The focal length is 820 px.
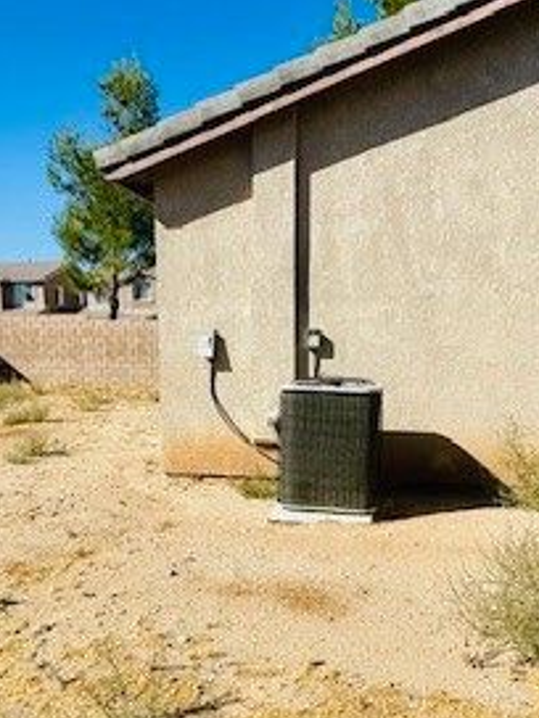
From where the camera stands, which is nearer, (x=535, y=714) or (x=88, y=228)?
(x=535, y=714)

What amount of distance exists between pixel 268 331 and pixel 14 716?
5177 millimetres

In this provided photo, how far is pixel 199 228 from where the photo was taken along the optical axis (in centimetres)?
859

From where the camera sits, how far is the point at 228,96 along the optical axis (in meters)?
8.09

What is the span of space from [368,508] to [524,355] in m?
2.17

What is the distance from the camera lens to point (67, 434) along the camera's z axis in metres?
12.3

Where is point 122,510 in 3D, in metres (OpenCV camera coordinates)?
(-1.33, 1.38, 7.33)

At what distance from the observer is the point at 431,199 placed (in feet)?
26.1

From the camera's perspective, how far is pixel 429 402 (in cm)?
797

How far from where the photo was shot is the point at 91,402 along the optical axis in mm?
16574

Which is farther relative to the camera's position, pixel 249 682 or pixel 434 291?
pixel 434 291

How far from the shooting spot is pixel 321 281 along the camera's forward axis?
322 inches

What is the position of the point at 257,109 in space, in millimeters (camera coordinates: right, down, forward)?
(-120, -2336, 8068)

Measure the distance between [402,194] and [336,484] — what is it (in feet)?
9.45

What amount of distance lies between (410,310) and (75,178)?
2553 centimetres

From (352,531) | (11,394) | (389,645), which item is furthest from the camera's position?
(11,394)

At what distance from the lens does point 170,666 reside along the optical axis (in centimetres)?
408

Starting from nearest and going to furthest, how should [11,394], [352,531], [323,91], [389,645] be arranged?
[389,645]
[352,531]
[323,91]
[11,394]

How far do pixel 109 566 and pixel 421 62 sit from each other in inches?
213

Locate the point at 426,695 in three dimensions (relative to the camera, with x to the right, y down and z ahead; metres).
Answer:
(0.74, 1.59, 3.77)

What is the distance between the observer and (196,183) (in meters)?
8.57

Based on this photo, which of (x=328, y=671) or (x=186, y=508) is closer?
(x=328, y=671)

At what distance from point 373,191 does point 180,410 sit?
2935 millimetres
